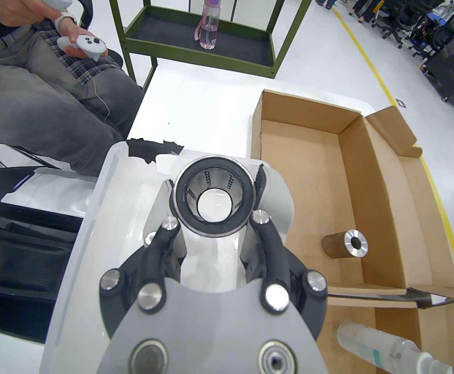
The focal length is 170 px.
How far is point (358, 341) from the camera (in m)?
0.185
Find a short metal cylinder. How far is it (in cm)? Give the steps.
Location: (345, 244)
Edges: (321, 245), (367, 243)
Apparent span = sqrt((367 - 321)**2 + (245 - 243)**2) = 46 px
Real span ~ 6.4 cm
Depth = focal length * real span / apparent span = 170 * 6.4 / 46 = 23.7 cm
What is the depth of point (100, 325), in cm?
20.3
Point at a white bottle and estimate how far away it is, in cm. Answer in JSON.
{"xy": [376, 348], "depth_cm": 16.2}
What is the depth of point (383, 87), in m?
1.676
